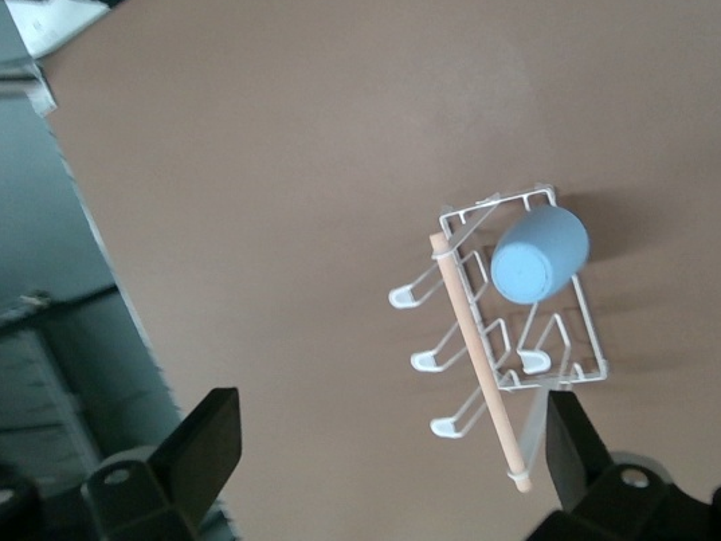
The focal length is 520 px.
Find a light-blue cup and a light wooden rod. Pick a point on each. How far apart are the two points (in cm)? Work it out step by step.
Light-blue cup: at (540, 251), depth ≈ 41.5 cm
Light wooden rod: at (475, 360), depth ≈ 44.7 cm
Difference in the image plane ≈ 10.7 cm
Depth difference = 44.7 - 41.5 = 3.2 cm
Straight-line distance = sqrt(difference in the image plane^2 + depth difference^2) = sqrt(10.7^2 + 3.2^2) = 11.2 cm
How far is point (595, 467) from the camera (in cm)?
11.5
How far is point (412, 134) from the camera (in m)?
0.605
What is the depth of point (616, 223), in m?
0.544
